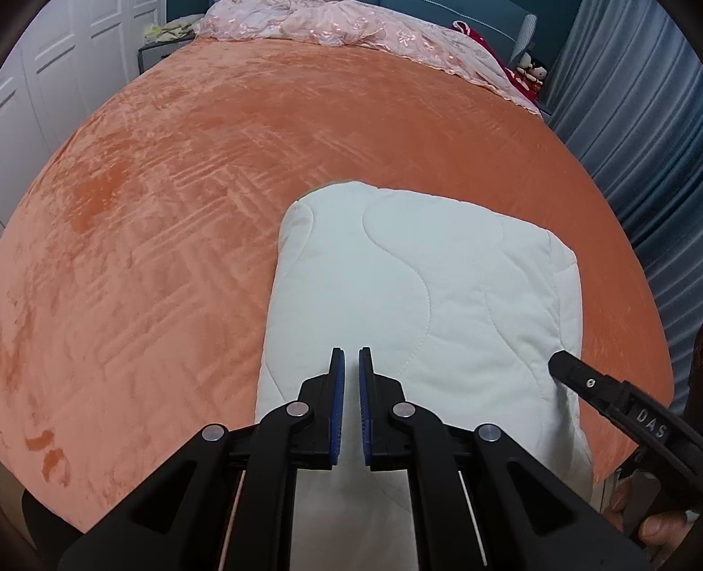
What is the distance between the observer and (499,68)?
35.62 inches

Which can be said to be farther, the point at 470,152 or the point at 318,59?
the point at 318,59

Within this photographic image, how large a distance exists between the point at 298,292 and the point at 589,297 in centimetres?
51.3

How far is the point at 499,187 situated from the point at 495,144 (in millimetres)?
220

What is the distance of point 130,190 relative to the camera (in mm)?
285

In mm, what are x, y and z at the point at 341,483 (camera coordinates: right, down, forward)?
(-5, 96, 110)

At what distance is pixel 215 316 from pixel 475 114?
83.8cm

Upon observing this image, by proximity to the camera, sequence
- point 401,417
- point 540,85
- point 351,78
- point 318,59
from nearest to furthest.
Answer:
point 401,417, point 351,78, point 318,59, point 540,85

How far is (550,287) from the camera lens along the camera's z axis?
0.541 feet

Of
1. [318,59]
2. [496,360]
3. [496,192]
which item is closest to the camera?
[496,360]

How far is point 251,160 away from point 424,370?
0.36 meters

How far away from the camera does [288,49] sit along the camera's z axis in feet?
2.27

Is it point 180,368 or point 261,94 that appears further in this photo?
point 261,94

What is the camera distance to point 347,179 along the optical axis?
36.3 cm

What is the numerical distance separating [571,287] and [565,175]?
768 mm

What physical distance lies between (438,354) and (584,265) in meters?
0.52

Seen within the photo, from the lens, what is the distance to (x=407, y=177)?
393 mm

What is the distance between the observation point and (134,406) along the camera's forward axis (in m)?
0.17

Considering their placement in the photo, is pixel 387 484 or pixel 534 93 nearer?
pixel 387 484

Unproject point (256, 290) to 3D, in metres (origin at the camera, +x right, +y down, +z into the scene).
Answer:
(-0.092, 0.005, 0.260)

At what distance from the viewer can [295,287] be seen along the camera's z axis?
0.540 ft

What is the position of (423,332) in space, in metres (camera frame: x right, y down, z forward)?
(0.038, 0.025, 0.142)

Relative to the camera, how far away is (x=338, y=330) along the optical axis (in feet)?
0.47
